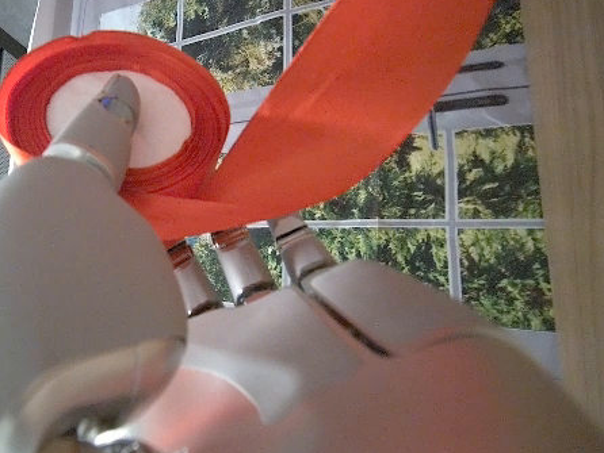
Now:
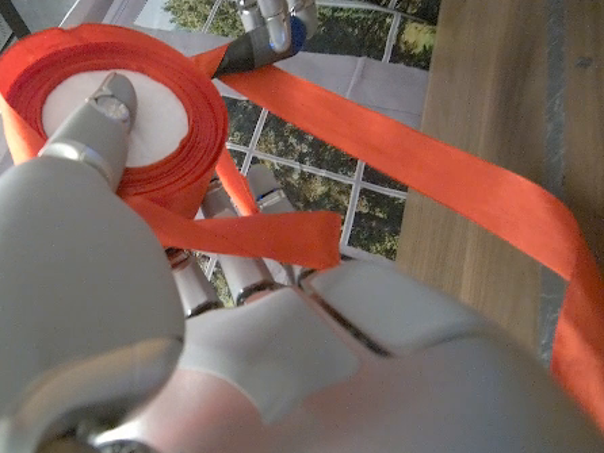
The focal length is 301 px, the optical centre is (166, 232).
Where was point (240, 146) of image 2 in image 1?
[274, 14]
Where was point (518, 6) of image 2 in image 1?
out of view
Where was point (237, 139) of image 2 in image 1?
[268, 9]
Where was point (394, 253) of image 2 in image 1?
[520, 34]
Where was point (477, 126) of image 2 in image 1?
out of view
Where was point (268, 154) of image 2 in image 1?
[311, 5]
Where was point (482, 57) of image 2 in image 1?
out of view
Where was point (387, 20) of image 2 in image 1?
out of view
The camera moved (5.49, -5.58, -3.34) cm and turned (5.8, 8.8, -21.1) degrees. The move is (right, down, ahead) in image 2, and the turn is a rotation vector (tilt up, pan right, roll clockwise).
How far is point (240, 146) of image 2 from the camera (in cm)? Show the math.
Same point in image 1: (274, 14)
Lens distortion: small, but non-square pixels can throw off triangulation
Estimated depth ≈ 60.9 cm
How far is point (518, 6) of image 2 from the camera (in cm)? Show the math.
Same point in image 1: out of view, so can't triangulate
Estimated depth ≈ 37.4 cm
